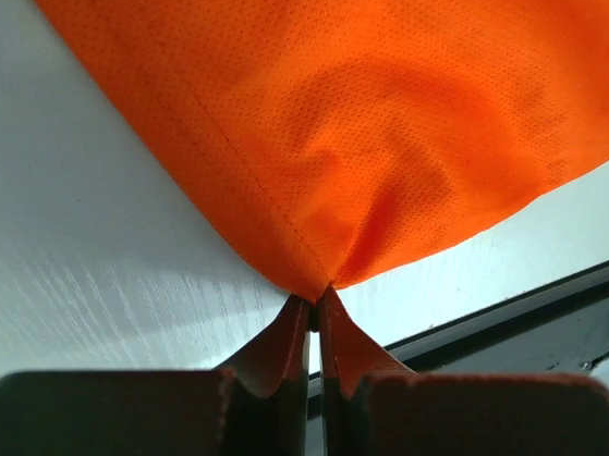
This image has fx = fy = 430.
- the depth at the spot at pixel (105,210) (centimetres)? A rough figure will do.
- 10 centimetres
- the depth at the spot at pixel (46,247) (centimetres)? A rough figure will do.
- 10 centimetres
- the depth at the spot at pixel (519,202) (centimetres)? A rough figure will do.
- 16 centimetres
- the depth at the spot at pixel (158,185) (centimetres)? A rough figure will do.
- 11 centimetres
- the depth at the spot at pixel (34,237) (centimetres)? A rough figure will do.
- 10 centimetres
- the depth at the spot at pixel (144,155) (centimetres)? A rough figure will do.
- 10 centimetres
